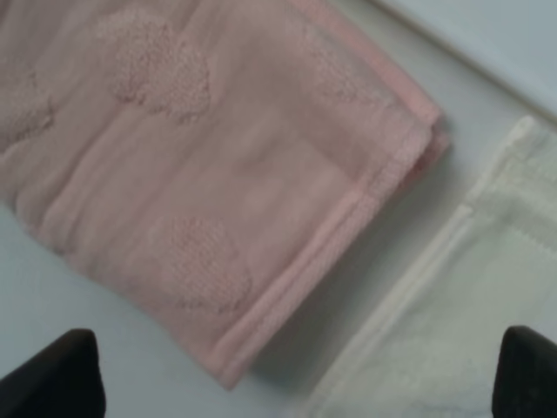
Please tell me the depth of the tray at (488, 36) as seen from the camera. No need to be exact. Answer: 19 centimeters.
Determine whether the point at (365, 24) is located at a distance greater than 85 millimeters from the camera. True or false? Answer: True.
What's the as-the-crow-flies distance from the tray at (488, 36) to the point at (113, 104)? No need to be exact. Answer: 13 centimeters.
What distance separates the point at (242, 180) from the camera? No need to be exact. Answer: 18 centimeters.
